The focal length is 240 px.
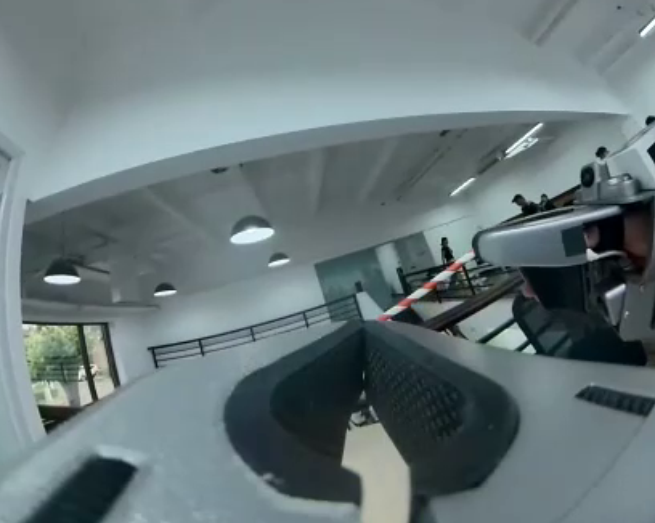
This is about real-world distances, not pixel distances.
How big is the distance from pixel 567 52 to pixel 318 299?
8.030 metres

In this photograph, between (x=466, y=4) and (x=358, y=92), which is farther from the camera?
(x=466, y=4)

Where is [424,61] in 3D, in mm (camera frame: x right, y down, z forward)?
(755, -1584, 1410)

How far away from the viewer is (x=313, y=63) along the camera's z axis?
4.270ft

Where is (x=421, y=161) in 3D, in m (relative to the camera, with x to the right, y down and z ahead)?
(2.293, -2.414, 5.268)

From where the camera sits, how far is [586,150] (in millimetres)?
3418

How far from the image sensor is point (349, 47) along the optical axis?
1348 mm

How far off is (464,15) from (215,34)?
9.120 ft

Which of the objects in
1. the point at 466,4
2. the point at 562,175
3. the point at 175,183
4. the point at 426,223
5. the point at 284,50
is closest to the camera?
the point at 284,50

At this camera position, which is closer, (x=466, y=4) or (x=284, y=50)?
(x=284, y=50)

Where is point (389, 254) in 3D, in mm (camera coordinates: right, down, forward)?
(1918, -189, 7456)

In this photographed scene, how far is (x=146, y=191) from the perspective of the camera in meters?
3.498

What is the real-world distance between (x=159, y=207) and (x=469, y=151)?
7136mm

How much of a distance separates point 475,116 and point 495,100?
34.7 centimetres

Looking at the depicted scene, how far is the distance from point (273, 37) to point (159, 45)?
912mm

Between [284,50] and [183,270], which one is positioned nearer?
[284,50]

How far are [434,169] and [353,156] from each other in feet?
8.723

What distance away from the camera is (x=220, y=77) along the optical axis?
1.234 meters

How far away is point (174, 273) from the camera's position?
643.1cm

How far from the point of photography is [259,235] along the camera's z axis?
2.924 metres

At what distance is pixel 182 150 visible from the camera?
3.731 feet

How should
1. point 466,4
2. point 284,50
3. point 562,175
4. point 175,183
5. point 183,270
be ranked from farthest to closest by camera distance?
point 183,270
point 562,175
point 175,183
point 466,4
point 284,50

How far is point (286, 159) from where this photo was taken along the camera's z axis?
4.029 meters
